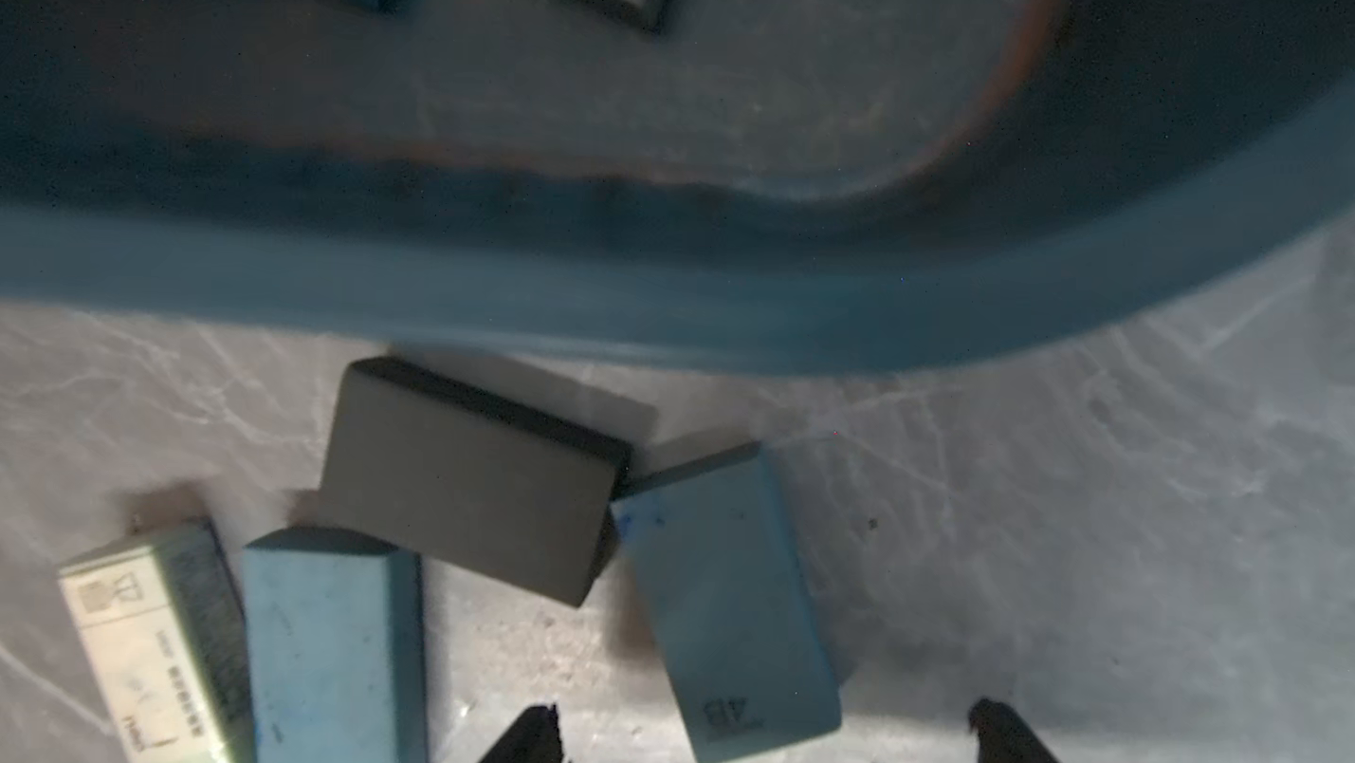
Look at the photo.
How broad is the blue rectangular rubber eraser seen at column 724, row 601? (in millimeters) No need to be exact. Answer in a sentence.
The real width of the blue rectangular rubber eraser seen at column 724, row 601 is roughly 25 mm.
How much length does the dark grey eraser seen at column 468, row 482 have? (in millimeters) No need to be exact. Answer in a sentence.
Measured end to end, the dark grey eraser seen at column 468, row 482 is approximately 46 mm.
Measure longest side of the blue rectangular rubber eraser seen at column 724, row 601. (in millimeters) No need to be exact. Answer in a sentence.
The longest measurement of the blue rectangular rubber eraser seen at column 724, row 601 is around 45 mm.
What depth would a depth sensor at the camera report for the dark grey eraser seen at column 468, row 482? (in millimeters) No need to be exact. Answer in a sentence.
Relative to the camera, the dark grey eraser seen at column 468, row 482 sits at a depth of 100 mm.
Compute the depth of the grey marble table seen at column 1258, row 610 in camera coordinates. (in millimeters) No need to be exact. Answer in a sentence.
The grey marble table is at a depth of 105 mm.
